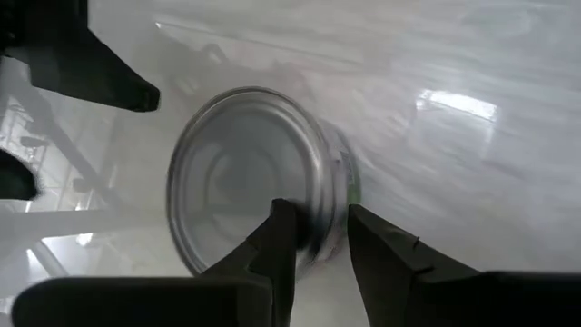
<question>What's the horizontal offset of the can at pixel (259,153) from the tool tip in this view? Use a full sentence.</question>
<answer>The TCP must translate sideways to align with the can at pixel (259,153), by 2.5 cm left.</answer>
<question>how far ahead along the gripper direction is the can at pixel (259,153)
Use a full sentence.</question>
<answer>Moving straight along its axis, the tool tip reaches the level of the can at pixel (259,153) after 1.3 cm.</answer>
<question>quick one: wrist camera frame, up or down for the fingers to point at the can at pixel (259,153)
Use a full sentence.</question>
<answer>As shown by the wrist cam, the gripper reaches the can at pixel (259,153) in aim by moving up.</answer>
